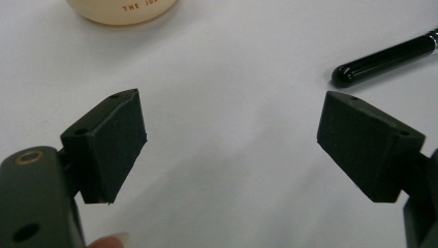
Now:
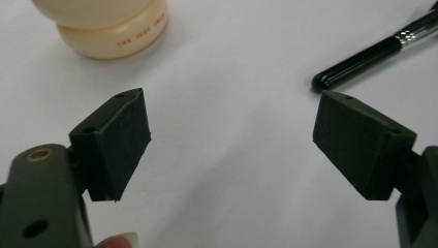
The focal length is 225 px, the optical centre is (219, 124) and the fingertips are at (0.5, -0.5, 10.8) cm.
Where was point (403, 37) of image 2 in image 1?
[437, 38]
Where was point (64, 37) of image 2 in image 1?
out of view
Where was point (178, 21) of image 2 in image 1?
out of view
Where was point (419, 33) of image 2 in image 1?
out of view
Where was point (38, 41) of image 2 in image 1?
out of view
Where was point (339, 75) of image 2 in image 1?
[363, 70]
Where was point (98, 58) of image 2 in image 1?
[101, 23]
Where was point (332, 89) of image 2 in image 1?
[354, 84]
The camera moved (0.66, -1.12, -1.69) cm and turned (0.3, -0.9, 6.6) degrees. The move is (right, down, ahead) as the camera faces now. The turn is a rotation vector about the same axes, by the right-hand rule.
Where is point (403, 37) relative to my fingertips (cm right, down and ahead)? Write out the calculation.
In image 1: (437, 38)
Lens distortion: small
Without the rotation = (437, 38) rotated by (-0.3, 0.9, -6.6) degrees = (432, 13)
Shift in x = 432 - 403 = 29 px
Pixels from centre = 432 - 219 = 213 px
Depth = (focal length * move right - pixels from centre * move ahead) / shift = (225 * 0.66 - 213 * (-1.69)) / 29 = (148.5 - (-359.97)) / 29 = 508.47 / 29 = 17.5 cm
Right of the camera: about 14.5 cm
Down from the camera: about -6.8 cm
From the fingertips = (right, down, depth) - fingertips = (14.5, -6.8, 17.5) - (0.5, -0.5, 10.8) = (14.0, -6.3, 6.7) cm
Would the fingertips close on that exact spot? no
